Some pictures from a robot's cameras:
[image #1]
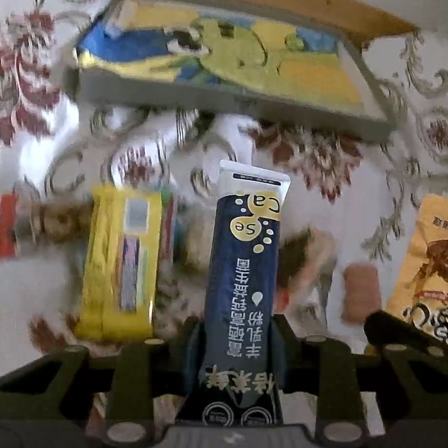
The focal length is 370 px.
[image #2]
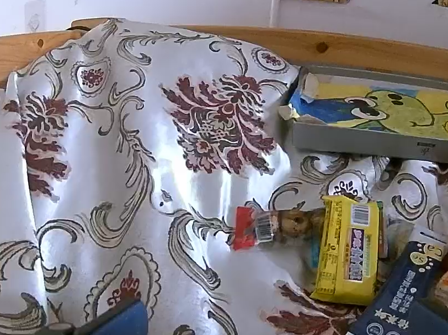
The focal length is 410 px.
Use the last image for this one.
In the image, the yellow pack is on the right.
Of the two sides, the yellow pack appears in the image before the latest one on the left.
